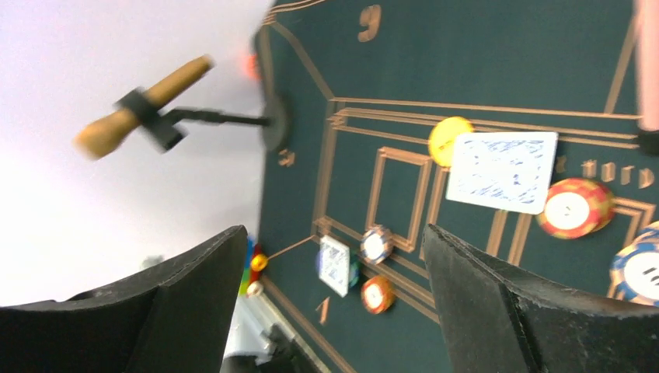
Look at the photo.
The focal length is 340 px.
How far is the yellow disc at x=454, y=126 from the end effector fingertips? 0.237 m
Should the TCP slide left or right to align with the blue-and-white playing-card box at x=500, y=178? right
How much does the wrist need to advance for the fingertips to be even with the blue-and-white playing-card box at x=500, y=178? 0.124 m
